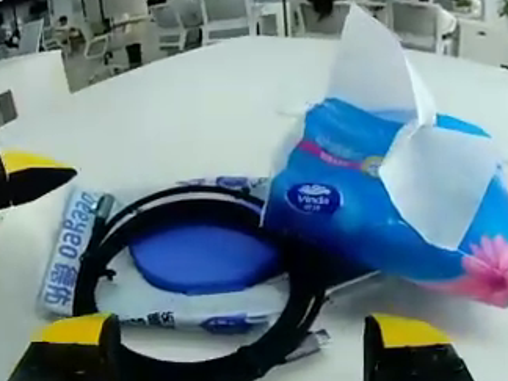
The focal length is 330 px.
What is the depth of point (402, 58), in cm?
11.1
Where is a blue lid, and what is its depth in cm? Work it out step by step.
Position in the image: (193, 259)
Edges: (136, 265), (277, 252)
Size in the image = sqrt((277 - 136)^2 + (265 - 252)^2) = 142 px
Real size: about 7.9 cm
Depth = focal length * real size / size in the image = 330 * 7.9 / 142 = 18.4 cm
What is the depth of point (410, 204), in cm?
13.0
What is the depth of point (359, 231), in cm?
13.6
